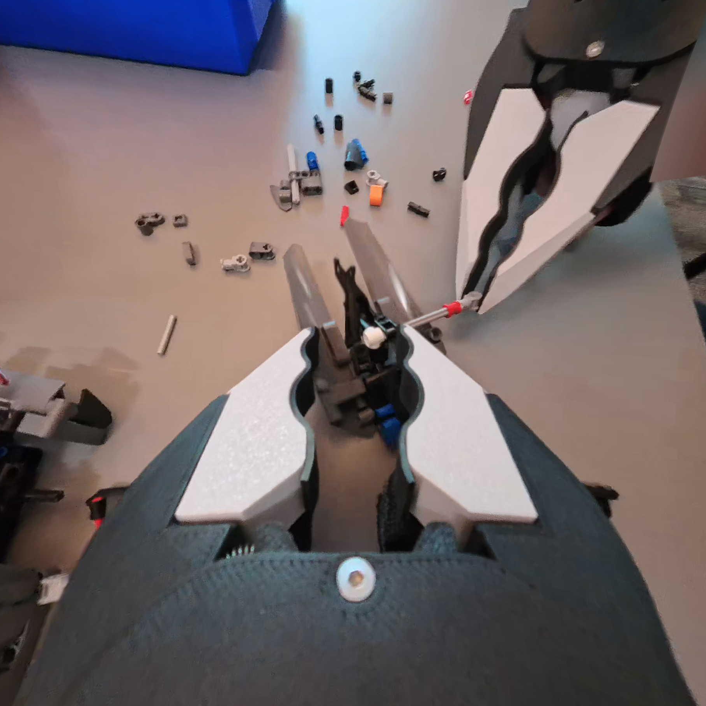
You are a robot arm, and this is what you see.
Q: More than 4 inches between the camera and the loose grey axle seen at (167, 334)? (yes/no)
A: Yes
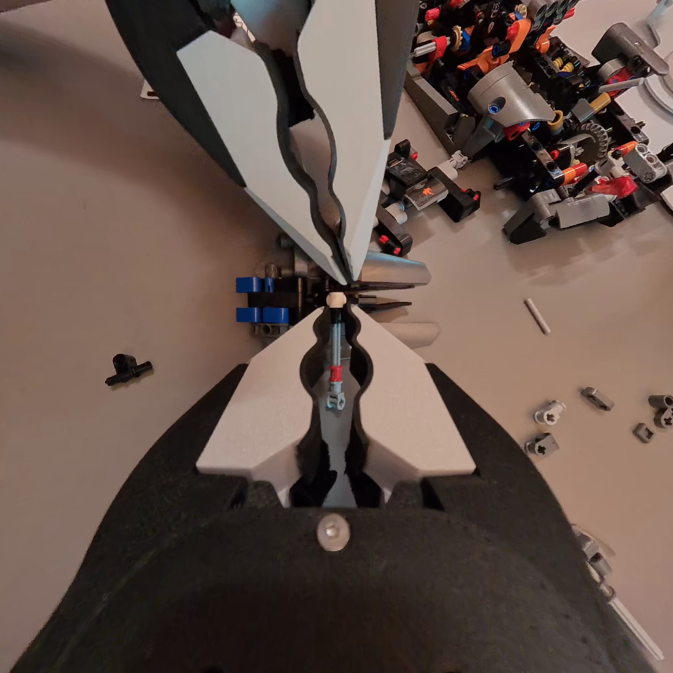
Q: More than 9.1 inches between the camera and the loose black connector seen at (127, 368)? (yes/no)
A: No
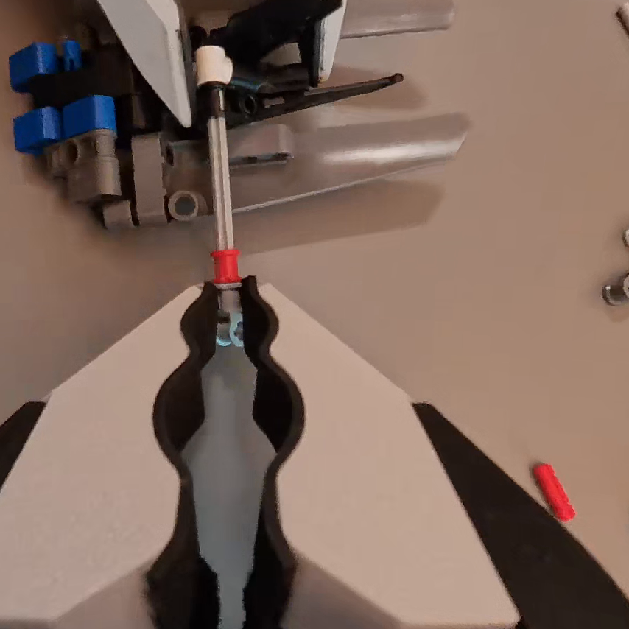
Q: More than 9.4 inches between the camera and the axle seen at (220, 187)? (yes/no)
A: No
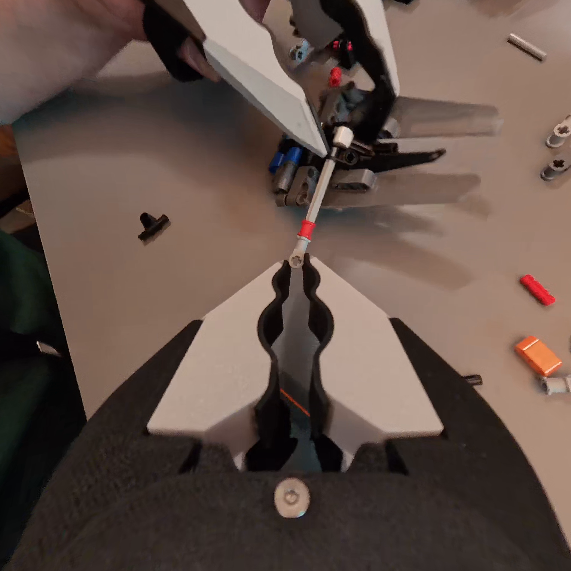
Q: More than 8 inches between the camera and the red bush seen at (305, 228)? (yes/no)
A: No
